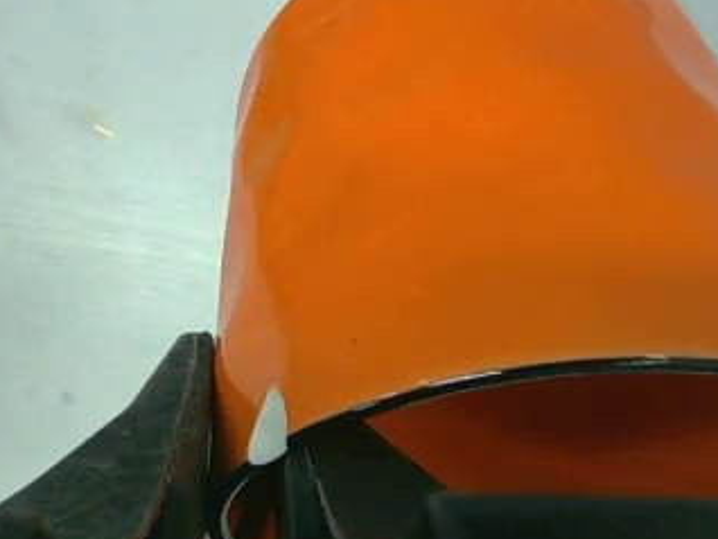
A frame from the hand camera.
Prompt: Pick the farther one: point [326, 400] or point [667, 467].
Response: point [667, 467]

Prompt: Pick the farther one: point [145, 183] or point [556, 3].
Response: point [145, 183]

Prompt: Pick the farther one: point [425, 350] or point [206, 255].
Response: point [206, 255]

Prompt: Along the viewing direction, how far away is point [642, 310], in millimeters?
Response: approx. 100 millimetres

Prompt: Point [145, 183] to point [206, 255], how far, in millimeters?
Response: approx. 44 millimetres

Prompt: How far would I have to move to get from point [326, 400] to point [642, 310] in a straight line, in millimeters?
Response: approx. 36 millimetres

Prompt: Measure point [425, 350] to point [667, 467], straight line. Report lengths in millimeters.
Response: approx. 66 millimetres

